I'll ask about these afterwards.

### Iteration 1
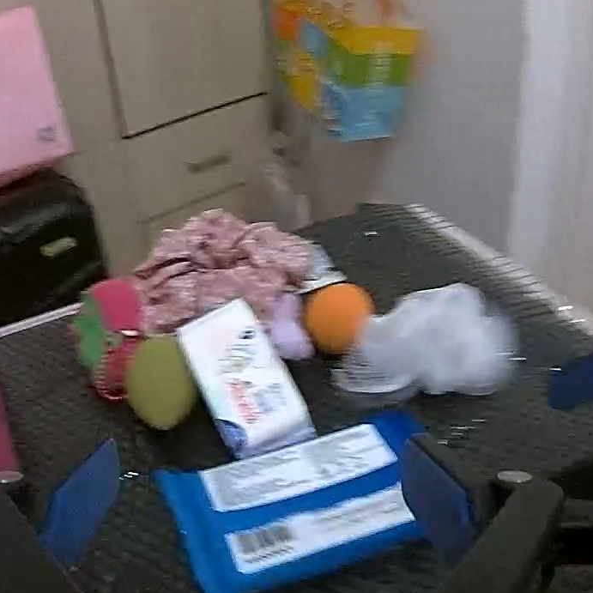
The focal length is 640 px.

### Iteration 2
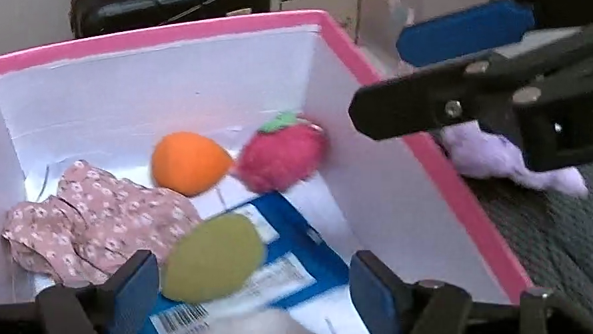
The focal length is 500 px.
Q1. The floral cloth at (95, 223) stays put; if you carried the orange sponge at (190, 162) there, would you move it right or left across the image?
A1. left

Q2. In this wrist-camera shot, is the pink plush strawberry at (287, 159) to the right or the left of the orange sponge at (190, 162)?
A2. right

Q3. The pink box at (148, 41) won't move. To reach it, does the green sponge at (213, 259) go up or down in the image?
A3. up

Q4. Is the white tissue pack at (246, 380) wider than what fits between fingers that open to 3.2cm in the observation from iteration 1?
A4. yes

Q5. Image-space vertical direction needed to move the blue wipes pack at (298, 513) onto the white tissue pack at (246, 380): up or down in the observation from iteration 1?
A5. up

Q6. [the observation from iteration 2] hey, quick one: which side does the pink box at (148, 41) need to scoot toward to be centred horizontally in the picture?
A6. right

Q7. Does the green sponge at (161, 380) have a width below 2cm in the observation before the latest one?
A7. no

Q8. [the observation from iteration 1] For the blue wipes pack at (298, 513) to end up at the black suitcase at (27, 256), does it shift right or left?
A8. left

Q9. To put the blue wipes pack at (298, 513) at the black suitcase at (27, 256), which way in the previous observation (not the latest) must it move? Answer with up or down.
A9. up

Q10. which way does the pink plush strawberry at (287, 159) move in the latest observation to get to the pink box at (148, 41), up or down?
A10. up

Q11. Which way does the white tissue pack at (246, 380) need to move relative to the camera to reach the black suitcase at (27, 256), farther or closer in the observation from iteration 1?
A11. farther

